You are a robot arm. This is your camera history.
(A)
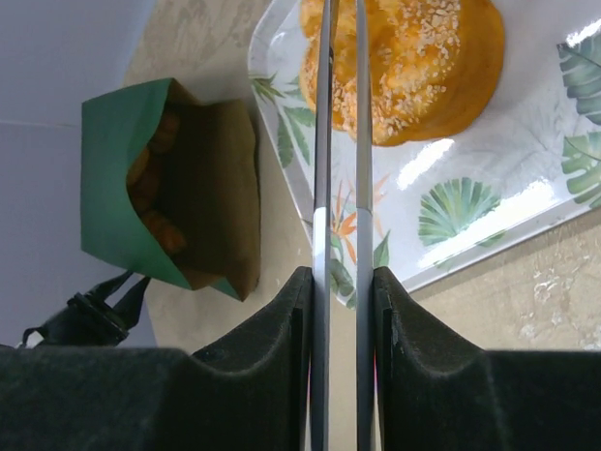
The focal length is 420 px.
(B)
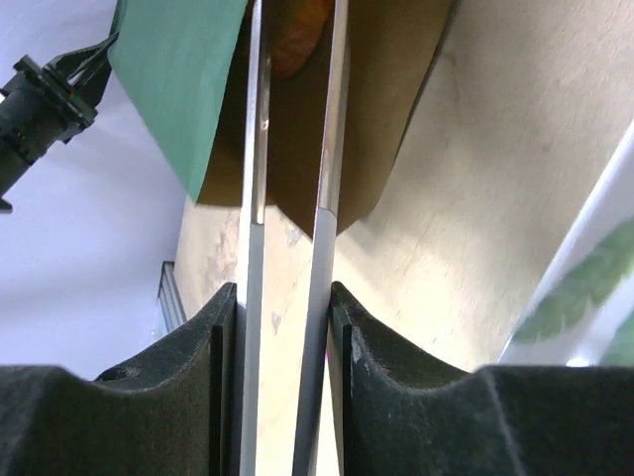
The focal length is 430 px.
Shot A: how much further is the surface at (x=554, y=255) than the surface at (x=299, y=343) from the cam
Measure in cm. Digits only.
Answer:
14.9
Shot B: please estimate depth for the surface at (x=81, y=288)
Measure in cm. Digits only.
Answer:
65.8
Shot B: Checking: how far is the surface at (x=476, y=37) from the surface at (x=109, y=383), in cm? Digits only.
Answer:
18.5
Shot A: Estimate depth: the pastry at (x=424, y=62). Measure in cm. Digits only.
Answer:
22.5
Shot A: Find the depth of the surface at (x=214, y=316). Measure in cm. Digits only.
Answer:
60.1
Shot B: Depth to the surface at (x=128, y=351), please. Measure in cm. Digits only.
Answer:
76.0
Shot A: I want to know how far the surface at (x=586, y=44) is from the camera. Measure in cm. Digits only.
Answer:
21.9
